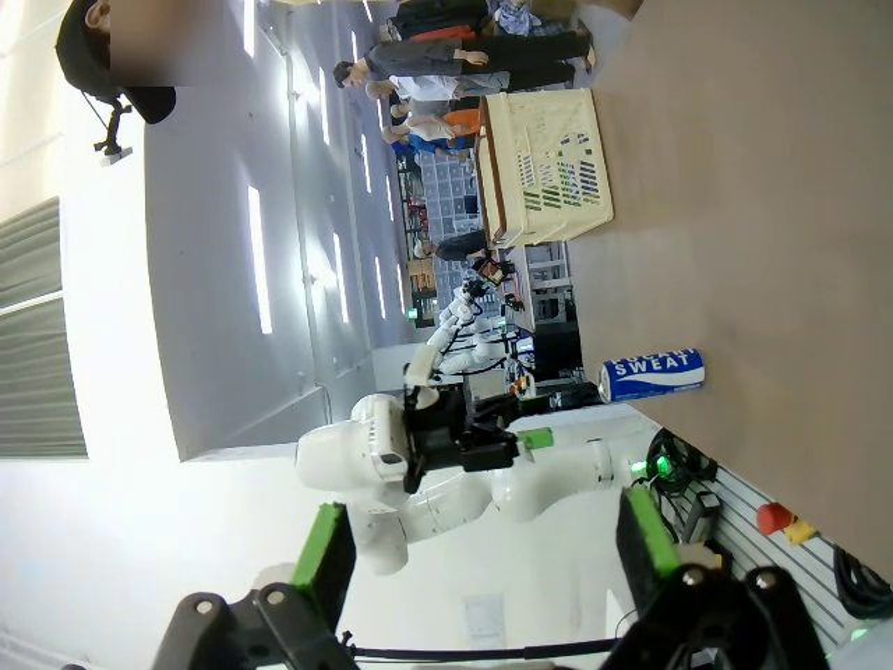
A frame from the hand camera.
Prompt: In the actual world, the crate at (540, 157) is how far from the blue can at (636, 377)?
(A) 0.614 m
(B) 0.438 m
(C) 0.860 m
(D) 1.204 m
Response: B

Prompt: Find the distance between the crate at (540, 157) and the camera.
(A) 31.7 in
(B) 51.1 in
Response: A

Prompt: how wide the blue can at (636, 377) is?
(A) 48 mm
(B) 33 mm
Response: A

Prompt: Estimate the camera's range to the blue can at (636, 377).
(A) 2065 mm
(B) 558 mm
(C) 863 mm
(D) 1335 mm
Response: B

